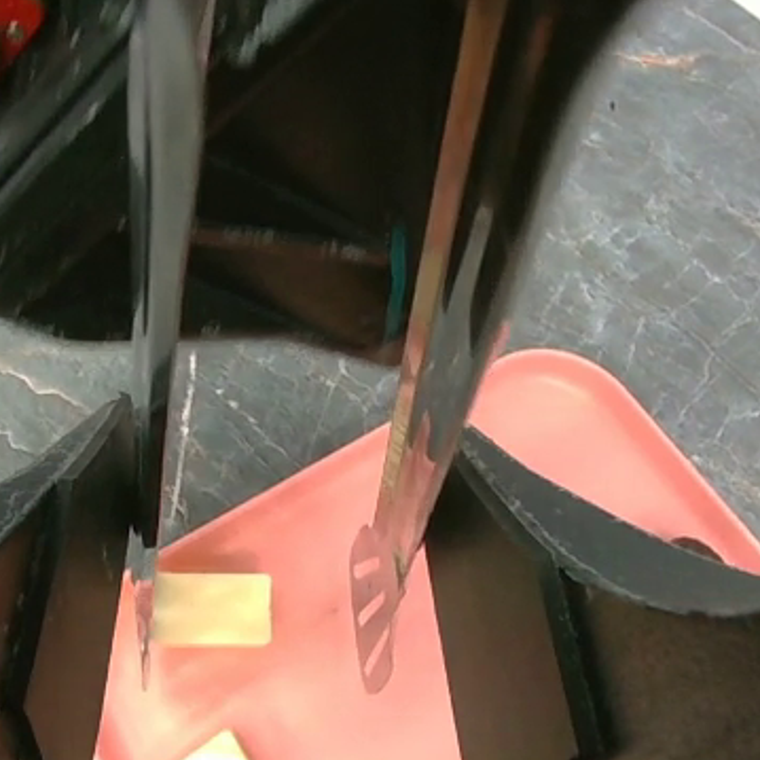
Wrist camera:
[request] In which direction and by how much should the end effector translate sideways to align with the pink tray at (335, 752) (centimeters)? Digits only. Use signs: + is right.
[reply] +1.7
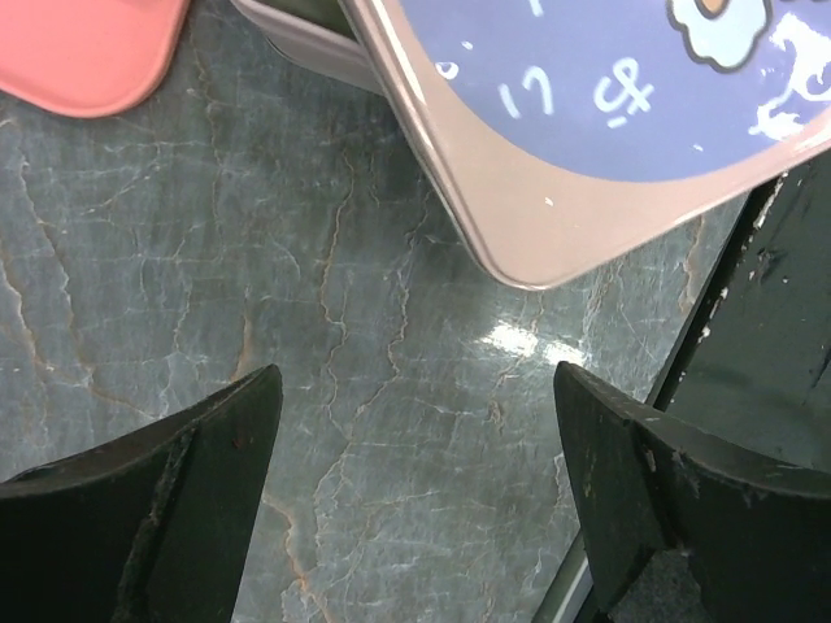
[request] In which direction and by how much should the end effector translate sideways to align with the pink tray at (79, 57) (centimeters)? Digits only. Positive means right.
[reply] -12.6
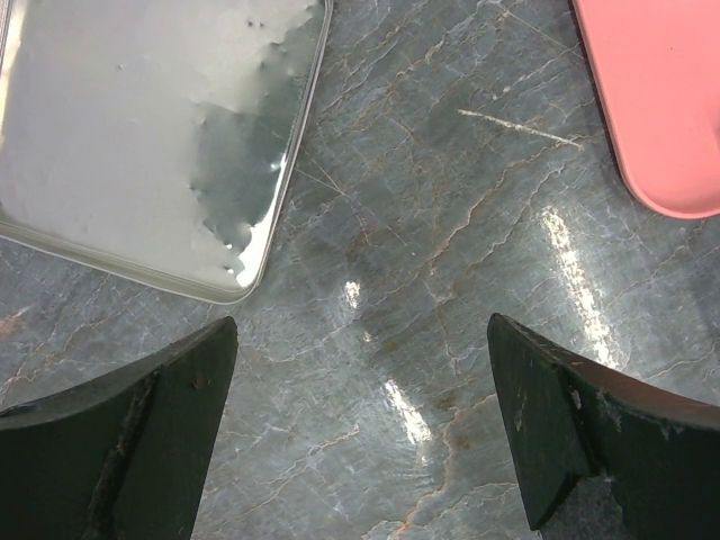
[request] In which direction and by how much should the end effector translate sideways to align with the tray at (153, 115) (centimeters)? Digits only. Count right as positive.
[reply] -11.7
